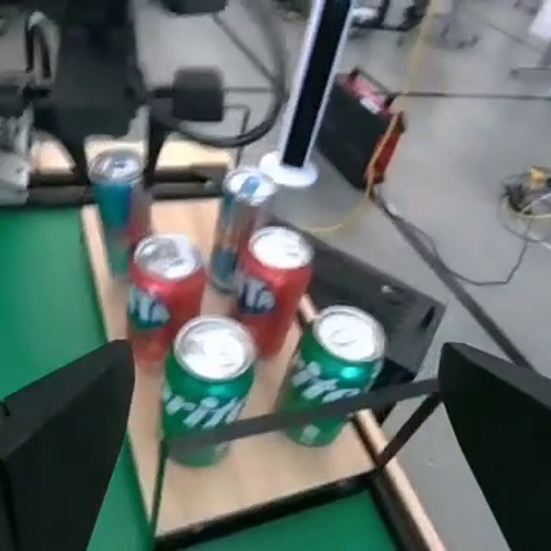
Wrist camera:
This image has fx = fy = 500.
If the gripper's shell got scuffed by the green can located at <337, 360>, which side, left or right in the camera's view, would the scuff most likely be on? right
Suppose the camera were aimed squarely at the blue-topped can located at <248, 185>. Which way, left or right, should it pan to center the green can located at <337, 360>? right
